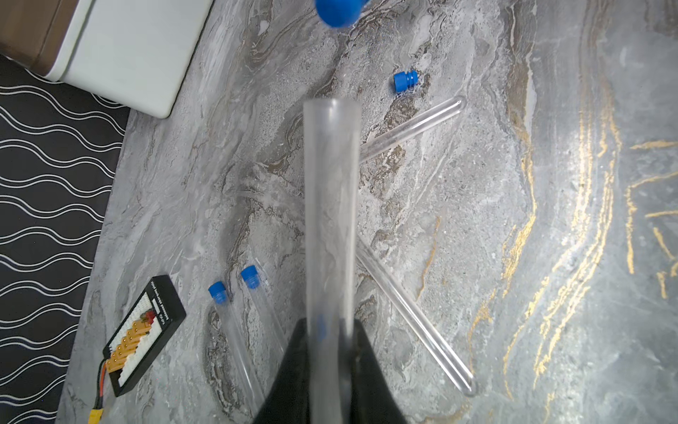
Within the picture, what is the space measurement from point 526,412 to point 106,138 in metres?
0.689

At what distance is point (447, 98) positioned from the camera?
21.2cm

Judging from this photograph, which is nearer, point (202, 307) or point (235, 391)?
point (235, 391)

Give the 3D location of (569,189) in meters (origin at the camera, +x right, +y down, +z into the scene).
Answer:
(0.166, -0.007, 0.168)

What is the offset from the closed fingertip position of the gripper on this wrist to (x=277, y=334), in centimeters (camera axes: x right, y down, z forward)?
(-6.0, 8.0, 15.1)

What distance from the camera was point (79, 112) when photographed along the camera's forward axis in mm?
424

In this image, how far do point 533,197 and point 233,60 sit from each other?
38.7cm

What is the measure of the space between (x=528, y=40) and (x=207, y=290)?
1.322 feet

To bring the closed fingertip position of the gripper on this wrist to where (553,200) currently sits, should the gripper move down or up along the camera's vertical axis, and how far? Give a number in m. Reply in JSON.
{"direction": "up", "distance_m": 0.050}

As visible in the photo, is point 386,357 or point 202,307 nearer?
point 386,357

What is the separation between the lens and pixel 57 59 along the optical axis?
26.5cm

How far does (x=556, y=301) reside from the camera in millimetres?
162

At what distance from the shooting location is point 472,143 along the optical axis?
198mm

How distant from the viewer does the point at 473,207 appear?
0.191 m

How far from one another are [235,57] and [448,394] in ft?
1.434

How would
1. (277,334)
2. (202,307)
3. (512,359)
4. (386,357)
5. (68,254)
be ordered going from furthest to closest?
1. (68,254)
2. (202,307)
3. (277,334)
4. (386,357)
5. (512,359)

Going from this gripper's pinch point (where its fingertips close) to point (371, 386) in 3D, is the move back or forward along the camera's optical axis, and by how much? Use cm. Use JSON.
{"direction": "back", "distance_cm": 3.8}

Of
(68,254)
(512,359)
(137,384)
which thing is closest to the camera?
(512,359)

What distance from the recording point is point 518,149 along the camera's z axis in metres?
0.184

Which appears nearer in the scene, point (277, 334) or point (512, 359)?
point (512, 359)

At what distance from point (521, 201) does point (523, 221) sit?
14 mm

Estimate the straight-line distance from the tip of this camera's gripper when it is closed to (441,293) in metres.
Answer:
0.130

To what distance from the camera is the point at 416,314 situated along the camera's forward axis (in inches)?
7.70

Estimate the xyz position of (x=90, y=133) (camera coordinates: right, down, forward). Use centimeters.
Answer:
(-45.2, -11.5, 43.9)

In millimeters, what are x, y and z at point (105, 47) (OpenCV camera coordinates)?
(-285, -177, 294)

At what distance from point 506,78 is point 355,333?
0.730 feet

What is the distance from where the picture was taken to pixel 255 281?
0.258 metres
